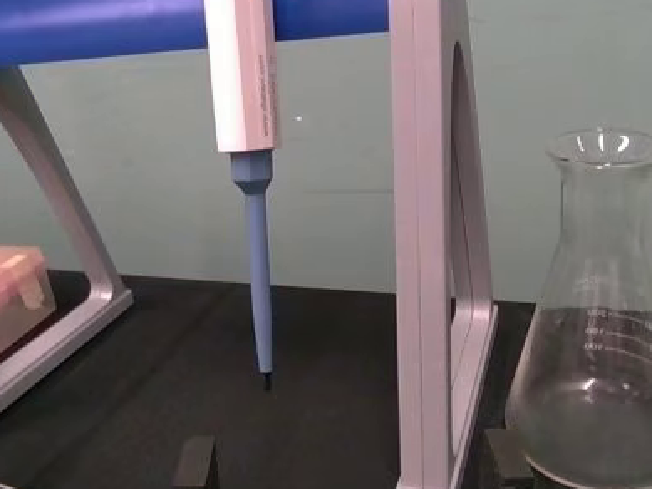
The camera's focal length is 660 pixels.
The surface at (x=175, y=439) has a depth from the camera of 37 centimeters.
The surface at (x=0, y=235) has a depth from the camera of 105 centimeters.
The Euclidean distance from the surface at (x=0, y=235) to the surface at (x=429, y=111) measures 97 centimeters.
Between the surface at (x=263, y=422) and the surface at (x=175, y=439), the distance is 5 centimeters.
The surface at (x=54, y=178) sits 45 centimeters from the camera.
